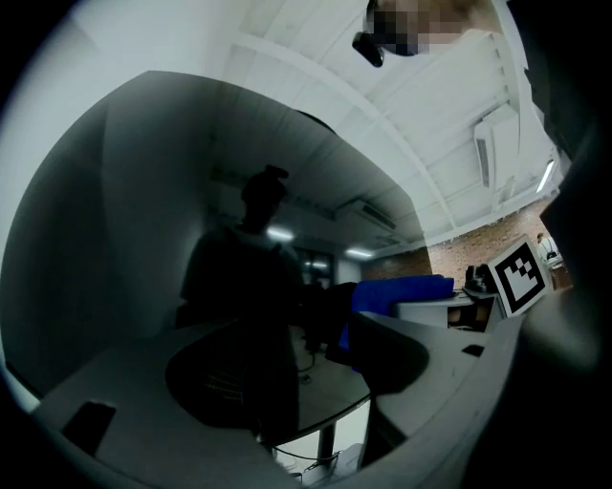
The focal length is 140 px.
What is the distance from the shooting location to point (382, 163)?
183.4 centimetres

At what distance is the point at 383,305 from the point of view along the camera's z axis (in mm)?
176

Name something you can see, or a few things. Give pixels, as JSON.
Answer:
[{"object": "cloth", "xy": [401, 291]}]
